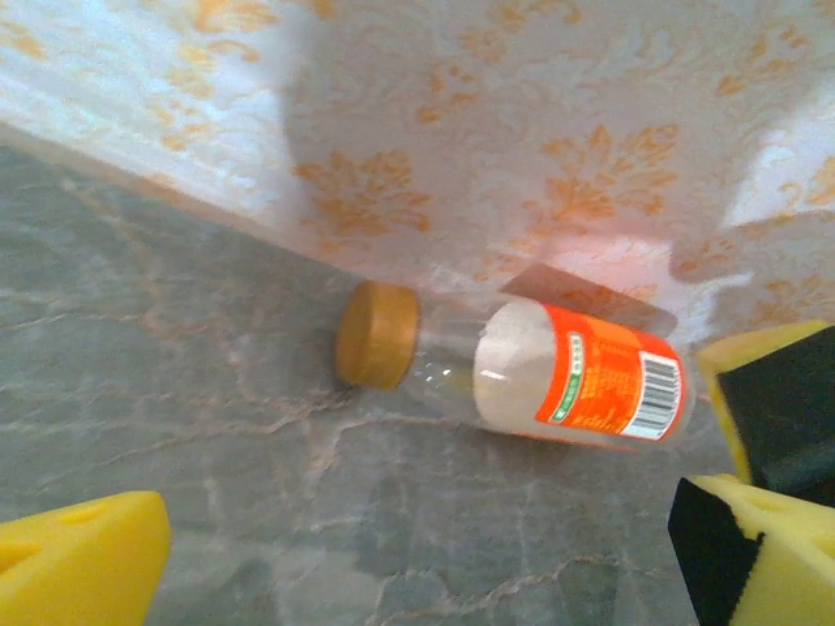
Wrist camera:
(1) Which is the narrower of the two in the real world, the bottle or the orange cap near (381,318)?
A: the orange cap
B: the bottle
Solution: A
(2) Pick right or left: which side of the orange cap near (381,318) is the red label on in the image?
A: left
B: right
Solution: B
(3) In the photo, does the orange cap near (381,318) lie right or left of the bottle?
A: right
B: left
Solution: B
